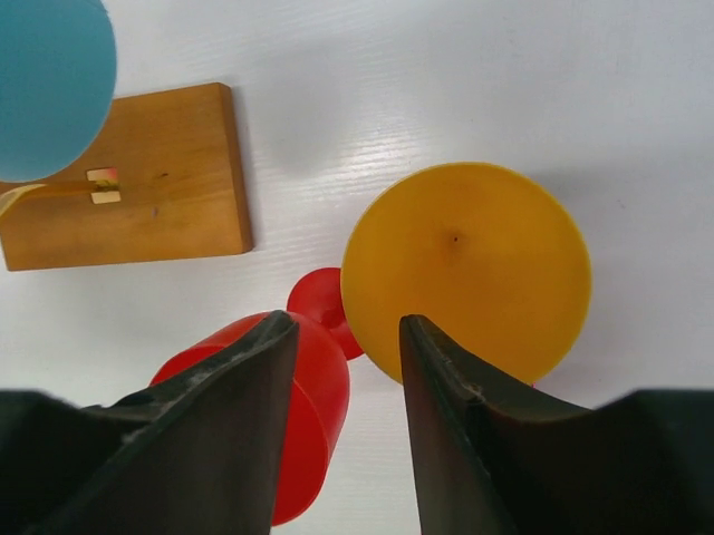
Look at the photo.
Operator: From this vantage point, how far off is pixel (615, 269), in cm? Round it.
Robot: 29 cm
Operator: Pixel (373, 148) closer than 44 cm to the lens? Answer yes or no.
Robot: Yes
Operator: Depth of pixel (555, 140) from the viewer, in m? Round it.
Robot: 0.28 m
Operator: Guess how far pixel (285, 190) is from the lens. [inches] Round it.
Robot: 13 in
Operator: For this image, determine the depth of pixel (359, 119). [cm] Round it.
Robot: 30 cm
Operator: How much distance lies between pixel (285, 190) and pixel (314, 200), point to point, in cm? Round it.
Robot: 2 cm
